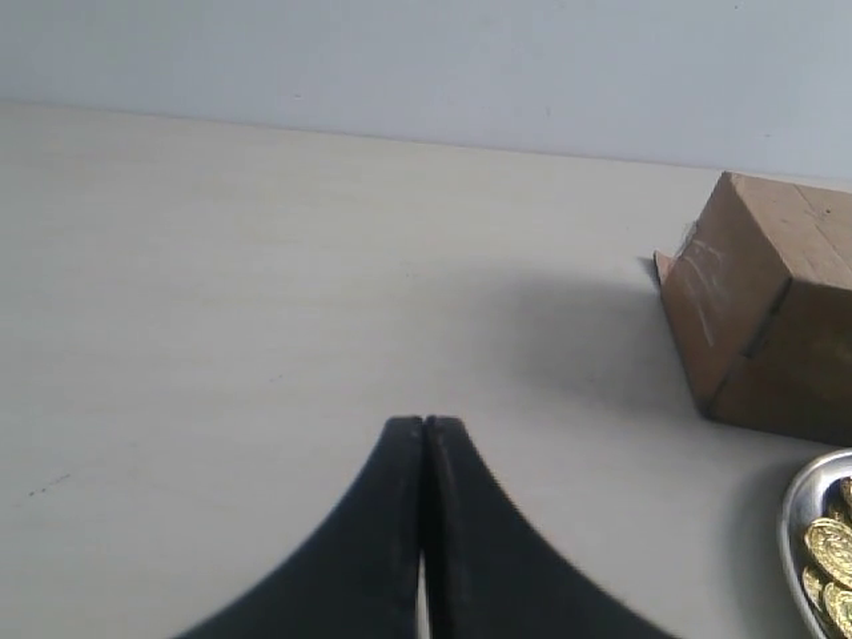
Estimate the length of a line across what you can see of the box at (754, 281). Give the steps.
Physical size ≈ 16.3 cm
Edges: (754, 177), (754, 429)
Size in the image = 429 − 177 = 252 px
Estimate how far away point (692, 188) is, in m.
0.680
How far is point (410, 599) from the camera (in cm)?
6.6
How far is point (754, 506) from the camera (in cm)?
34.9
